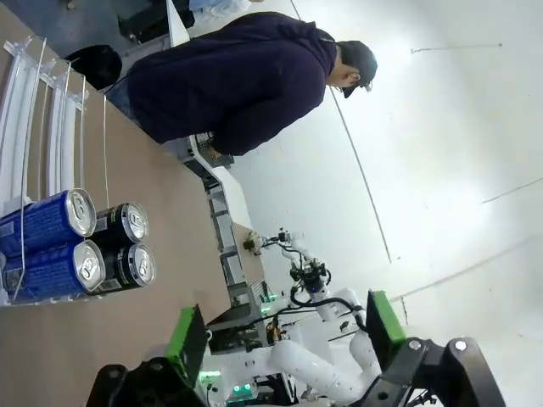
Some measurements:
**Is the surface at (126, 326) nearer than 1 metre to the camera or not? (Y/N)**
Y

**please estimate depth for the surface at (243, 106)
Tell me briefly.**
That's 0.94 metres.

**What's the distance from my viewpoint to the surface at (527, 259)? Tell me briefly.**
About 3.99 metres from the camera.

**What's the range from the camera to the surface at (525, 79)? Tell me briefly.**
3.99 metres, roughly.

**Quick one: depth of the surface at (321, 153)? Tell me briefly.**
The depth is 4.80 metres.

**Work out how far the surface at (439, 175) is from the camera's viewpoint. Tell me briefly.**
About 4.45 metres.

